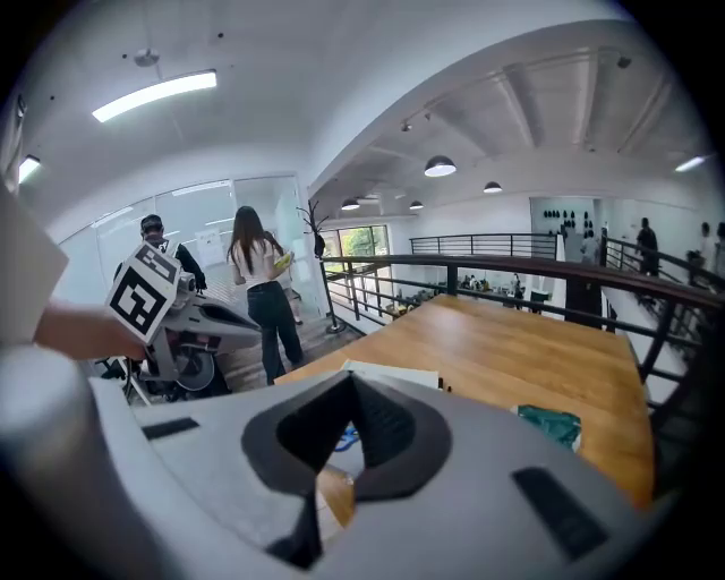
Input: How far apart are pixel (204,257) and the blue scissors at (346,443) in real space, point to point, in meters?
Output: roughly 2.559 m
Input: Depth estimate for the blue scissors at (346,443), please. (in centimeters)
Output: I'd estimate 29.4 cm.
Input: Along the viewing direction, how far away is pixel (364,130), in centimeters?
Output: About 119.5 cm from the camera.
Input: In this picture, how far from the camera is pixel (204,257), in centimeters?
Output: Depth: 178.1 cm.
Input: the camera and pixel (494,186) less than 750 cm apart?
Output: yes
